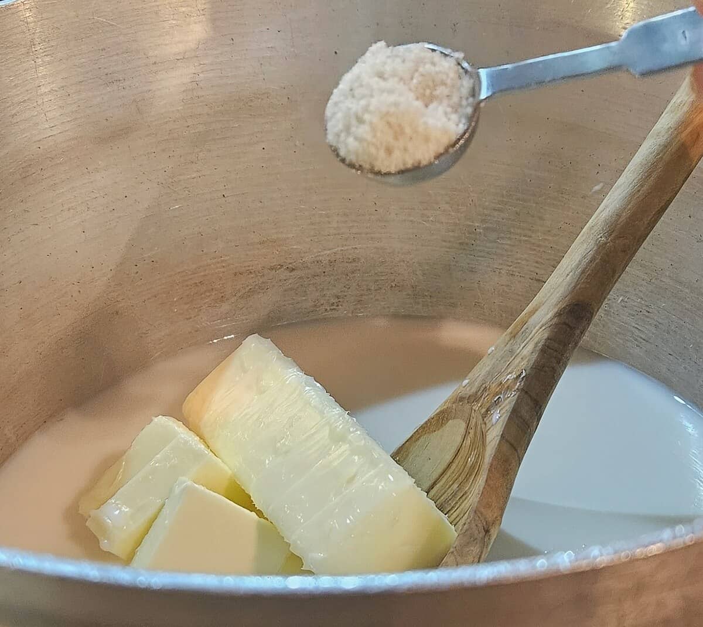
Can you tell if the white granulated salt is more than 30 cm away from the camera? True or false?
false

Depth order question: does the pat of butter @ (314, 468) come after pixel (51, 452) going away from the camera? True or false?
false

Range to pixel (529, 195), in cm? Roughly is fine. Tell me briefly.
Looks like 32 cm.

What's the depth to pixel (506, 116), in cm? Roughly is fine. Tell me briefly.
It's about 32 cm away.

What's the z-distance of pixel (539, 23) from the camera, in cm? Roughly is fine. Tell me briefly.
Roughly 31 cm from the viewpoint.

